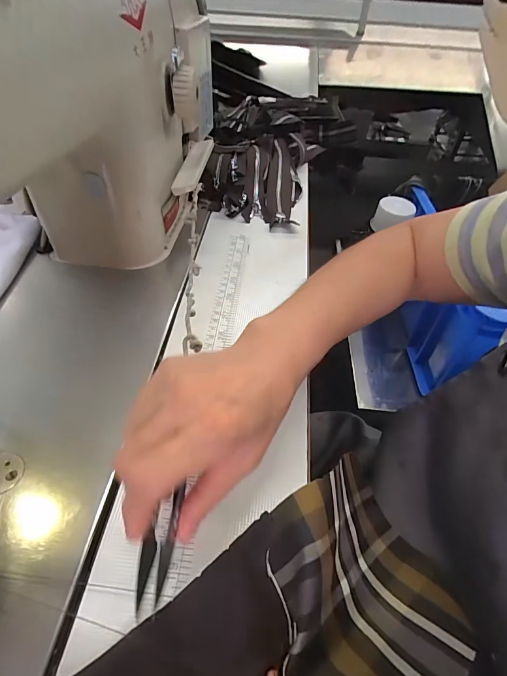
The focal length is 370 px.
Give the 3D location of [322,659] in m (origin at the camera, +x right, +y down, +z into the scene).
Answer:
(0.030, 0.139, 0.161)

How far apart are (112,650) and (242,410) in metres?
0.132

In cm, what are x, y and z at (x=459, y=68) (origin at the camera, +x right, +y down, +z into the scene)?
(47.4, -61.8, 85.6)

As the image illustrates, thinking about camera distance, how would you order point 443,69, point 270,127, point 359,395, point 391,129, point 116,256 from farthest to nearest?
point 391,129
point 443,69
point 359,395
point 270,127
point 116,256

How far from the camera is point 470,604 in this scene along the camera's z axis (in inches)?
7.56

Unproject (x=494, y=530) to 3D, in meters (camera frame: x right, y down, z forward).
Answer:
(0.119, 0.095, 0.183)

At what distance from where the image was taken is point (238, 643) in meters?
0.180

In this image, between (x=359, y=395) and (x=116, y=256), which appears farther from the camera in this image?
(x=359, y=395)

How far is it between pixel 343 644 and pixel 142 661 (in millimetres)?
96

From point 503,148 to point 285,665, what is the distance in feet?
3.462

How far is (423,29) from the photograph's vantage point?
82.5 cm

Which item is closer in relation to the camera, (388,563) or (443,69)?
(388,563)

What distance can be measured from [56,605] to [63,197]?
0.991ft

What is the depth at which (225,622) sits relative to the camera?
0.184 meters

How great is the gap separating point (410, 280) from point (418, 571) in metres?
0.209

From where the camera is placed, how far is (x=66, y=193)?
324mm

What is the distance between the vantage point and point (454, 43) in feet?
2.775

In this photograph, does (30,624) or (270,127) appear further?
(270,127)

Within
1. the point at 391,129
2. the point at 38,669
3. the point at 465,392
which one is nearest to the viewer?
the point at 38,669

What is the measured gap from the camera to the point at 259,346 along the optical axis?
22.9 cm

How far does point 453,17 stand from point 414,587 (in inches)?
57.32

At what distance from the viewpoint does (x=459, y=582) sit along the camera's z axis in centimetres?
20.3

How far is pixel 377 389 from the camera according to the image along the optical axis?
0.606 meters
